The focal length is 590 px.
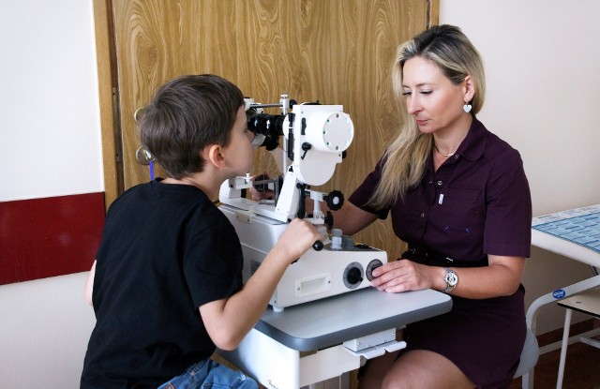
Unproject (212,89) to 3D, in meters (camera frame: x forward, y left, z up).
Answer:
(1.21, 0.18, 0.22)

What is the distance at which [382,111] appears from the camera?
2354 millimetres

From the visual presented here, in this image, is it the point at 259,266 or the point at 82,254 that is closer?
the point at 259,266

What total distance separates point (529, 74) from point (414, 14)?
80 cm

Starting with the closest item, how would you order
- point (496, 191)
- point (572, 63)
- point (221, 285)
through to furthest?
point (221, 285) < point (496, 191) < point (572, 63)

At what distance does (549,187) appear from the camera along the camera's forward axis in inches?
119

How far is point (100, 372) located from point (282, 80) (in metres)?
1.22

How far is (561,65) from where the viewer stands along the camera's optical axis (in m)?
2.97

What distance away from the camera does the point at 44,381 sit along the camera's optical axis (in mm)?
1763

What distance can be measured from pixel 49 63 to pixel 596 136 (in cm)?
280

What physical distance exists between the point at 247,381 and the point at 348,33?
4.66 feet

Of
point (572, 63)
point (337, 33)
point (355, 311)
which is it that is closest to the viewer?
point (355, 311)

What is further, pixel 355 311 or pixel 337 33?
pixel 337 33

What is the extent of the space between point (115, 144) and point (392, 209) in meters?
0.87

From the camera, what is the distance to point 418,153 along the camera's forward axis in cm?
178

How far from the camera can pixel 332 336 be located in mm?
1156

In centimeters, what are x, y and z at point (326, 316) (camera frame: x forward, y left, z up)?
(125, -6, -26)

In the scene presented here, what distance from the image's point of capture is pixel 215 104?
3.92ft

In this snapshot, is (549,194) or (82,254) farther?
(549,194)

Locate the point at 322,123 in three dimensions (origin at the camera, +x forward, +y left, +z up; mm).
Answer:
(1212, -47, 147)

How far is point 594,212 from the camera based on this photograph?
2.87 metres

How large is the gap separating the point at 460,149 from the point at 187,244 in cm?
91

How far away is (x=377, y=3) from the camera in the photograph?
89.0 inches
